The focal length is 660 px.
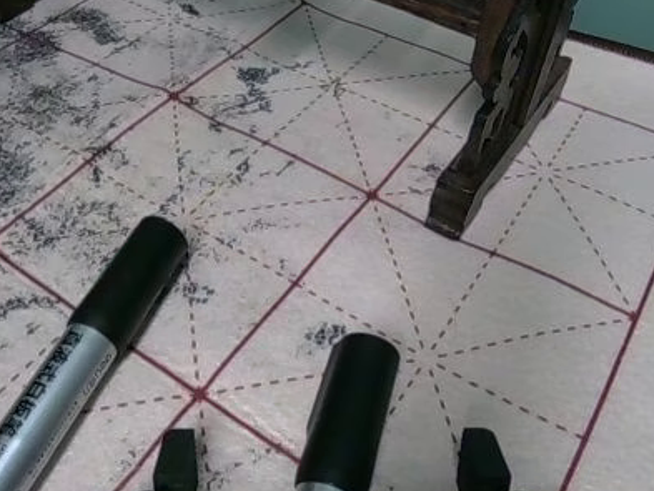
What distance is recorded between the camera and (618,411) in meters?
0.19

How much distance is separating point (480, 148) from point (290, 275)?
76 millimetres

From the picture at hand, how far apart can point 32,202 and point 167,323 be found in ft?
0.26

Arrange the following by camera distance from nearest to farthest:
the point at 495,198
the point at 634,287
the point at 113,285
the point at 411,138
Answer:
the point at 113,285 < the point at 634,287 < the point at 495,198 < the point at 411,138

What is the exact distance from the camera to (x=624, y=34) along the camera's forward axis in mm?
316

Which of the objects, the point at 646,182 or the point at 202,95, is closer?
the point at 646,182

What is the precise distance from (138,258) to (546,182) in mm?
155

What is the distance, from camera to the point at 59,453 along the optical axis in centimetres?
18.0

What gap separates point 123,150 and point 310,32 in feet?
0.38

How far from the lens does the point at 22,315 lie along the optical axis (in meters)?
0.21

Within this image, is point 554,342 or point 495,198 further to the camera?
point 495,198

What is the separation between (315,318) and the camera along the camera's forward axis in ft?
0.70

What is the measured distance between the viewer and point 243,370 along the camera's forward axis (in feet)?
0.65

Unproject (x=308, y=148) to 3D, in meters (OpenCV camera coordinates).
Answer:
(-0.008, -0.039, 0.264)

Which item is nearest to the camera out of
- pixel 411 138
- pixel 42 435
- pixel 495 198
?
pixel 42 435

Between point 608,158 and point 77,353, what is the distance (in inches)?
8.31

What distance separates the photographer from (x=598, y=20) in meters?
0.32

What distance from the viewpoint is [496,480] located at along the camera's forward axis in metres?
0.14

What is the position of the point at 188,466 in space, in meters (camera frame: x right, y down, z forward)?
(-0.031, 0.050, 0.145)

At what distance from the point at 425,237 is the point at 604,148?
0.09 metres

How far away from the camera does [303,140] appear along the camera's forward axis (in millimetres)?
268

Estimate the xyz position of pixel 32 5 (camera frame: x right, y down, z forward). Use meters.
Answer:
(-0.152, -0.124, 0.330)

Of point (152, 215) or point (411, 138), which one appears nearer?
point (152, 215)
